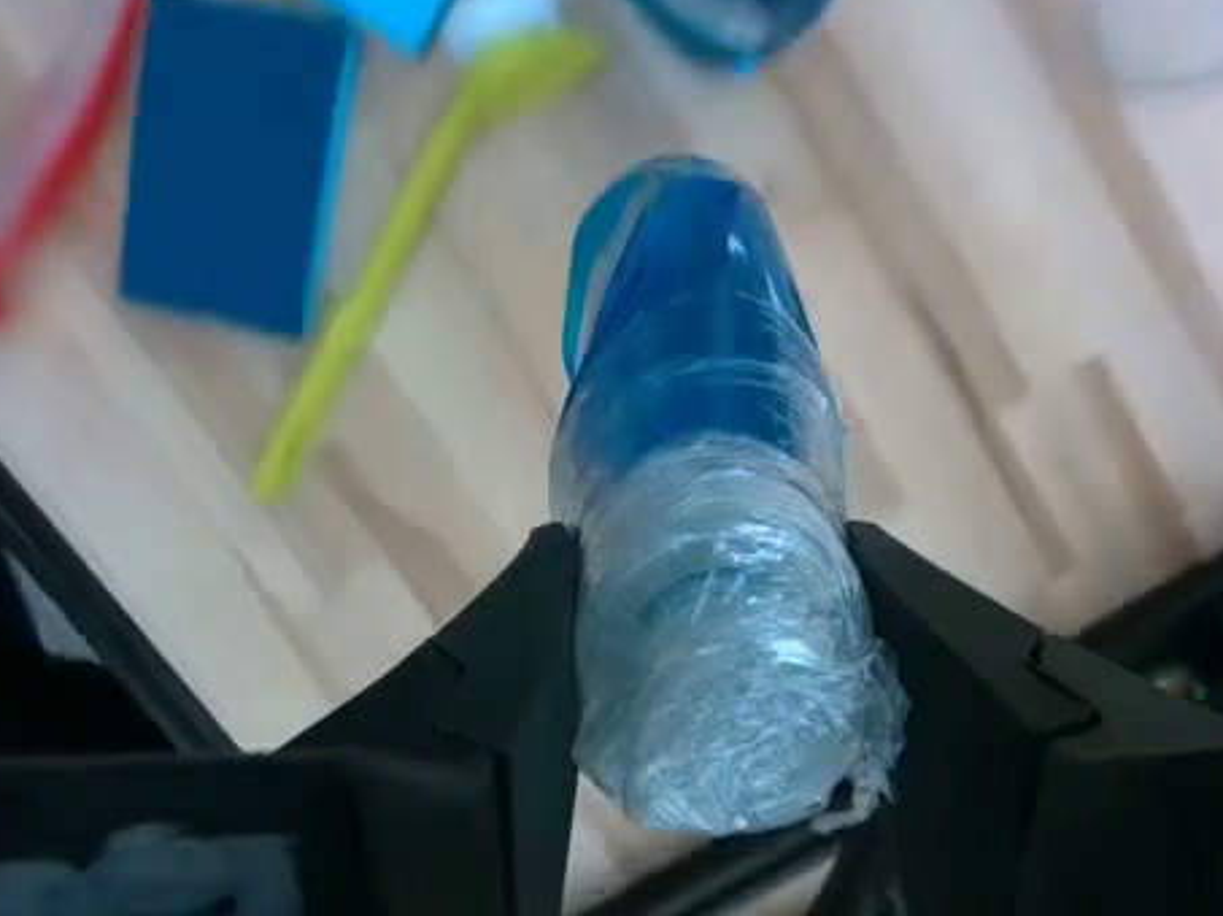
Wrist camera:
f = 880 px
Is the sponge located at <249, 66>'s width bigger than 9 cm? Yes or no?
No
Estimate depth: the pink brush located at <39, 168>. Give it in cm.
Approximately 27.8 cm
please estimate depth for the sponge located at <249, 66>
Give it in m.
Approximately 0.283 m
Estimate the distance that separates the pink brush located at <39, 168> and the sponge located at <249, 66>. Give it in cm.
Approximately 7.4 cm
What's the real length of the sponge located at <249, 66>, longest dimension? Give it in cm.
Approximately 10.2 cm
